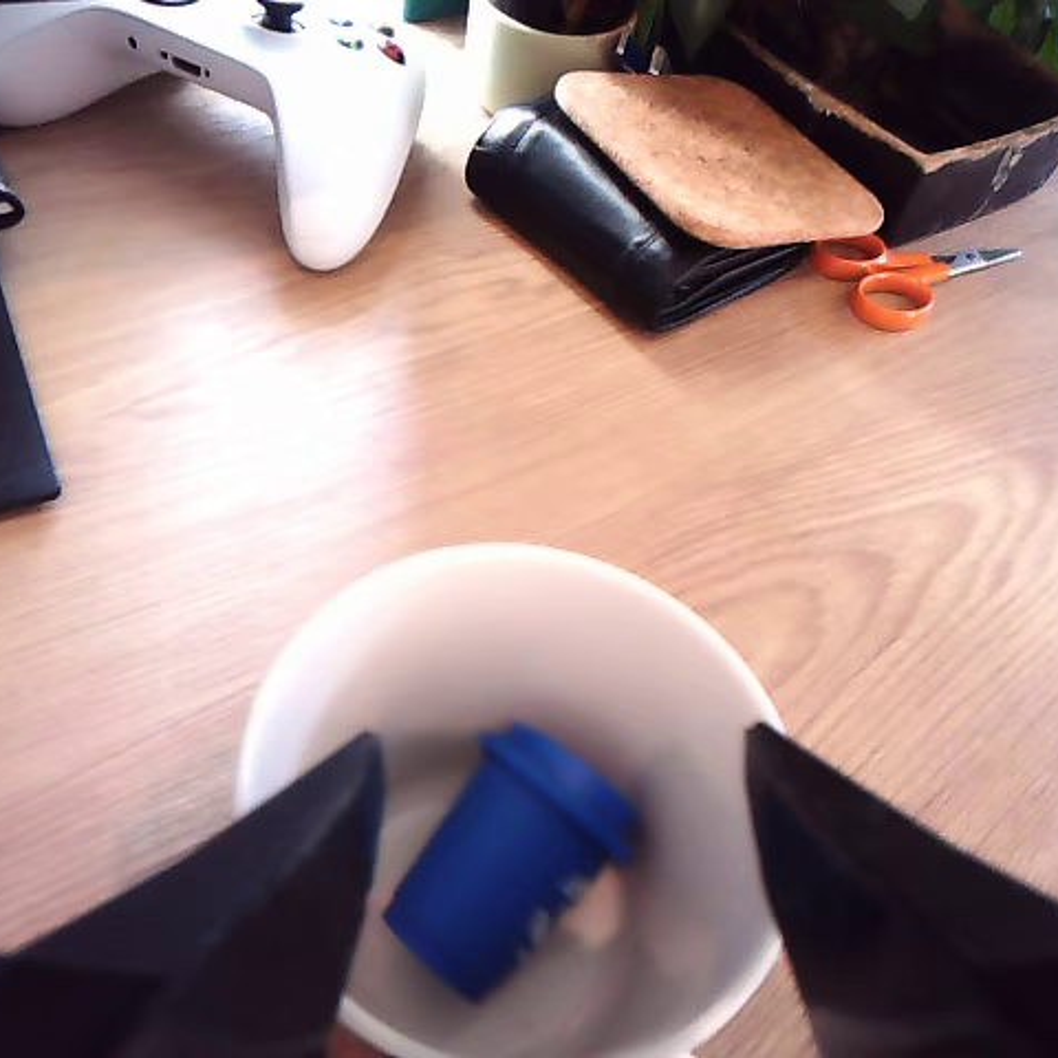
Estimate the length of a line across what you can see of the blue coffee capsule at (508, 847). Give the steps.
True size ~ 4.4 cm
Edge pixels: (408, 948), (590, 765)
Size in the image = sqrt((590 - 408)**2 + (948 - 765)**2) = 258 px
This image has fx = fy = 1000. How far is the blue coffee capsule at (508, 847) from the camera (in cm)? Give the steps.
Depth = focal length * true size / size in the image = 1000 * 4.4 / 258 = 17.1 cm
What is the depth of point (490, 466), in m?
0.294
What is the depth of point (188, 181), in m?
0.359
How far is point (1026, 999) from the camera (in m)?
0.069
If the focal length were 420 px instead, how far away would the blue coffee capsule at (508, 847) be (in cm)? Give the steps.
Depth = focal length * true size / size in the image = 420 * 4.4 / 258 = 7.2 cm
